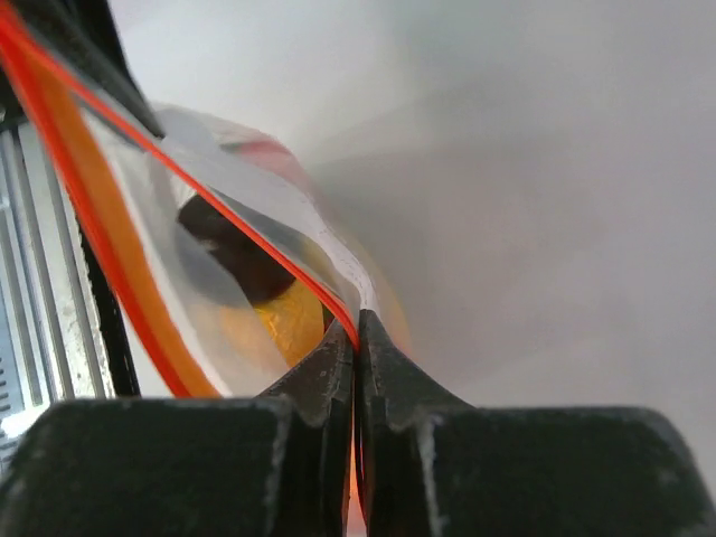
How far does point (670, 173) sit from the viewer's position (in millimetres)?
351

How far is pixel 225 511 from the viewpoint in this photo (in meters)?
0.029

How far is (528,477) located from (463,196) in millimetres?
355

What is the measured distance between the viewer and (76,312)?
40.2 centimetres

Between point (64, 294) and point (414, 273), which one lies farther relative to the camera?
point (64, 294)

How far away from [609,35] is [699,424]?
32.4cm

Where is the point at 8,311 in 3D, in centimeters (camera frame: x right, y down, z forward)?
(-33.4, 4.1, 40.9)

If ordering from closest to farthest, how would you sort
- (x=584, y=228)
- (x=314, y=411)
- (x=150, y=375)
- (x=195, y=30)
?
(x=314, y=411), (x=584, y=228), (x=150, y=375), (x=195, y=30)

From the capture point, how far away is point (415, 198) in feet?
1.230

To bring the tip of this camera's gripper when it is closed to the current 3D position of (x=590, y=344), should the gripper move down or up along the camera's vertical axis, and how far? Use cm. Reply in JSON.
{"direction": "down", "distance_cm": 4.3}

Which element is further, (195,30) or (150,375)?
(195,30)

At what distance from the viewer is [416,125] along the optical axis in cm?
38.3

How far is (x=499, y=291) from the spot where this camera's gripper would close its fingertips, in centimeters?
23.7

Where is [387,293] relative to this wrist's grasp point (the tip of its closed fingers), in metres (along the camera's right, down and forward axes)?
(0.024, 0.004, 0.217)

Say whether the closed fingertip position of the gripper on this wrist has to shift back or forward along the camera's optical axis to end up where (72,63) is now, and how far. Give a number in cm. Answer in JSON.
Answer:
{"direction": "back", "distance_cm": 2.1}

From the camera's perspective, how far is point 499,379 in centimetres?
34.8

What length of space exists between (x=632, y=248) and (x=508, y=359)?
0.133 metres

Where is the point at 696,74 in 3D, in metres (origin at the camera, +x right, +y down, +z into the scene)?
(0.277, -0.160, 0.358)

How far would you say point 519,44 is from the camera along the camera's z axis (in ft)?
1.246

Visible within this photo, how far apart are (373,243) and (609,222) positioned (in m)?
0.193

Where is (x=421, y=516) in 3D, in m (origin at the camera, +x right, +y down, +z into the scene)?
(0.005, 0.020, 0.035)

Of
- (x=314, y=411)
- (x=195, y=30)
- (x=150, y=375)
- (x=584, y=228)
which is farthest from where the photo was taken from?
(x=195, y=30)

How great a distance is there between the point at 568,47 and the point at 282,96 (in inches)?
10.08

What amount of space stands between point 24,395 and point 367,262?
1.108ft

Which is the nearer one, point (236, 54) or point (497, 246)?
point (497, 246)

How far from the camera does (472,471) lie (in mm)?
31

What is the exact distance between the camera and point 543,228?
35.8 cm
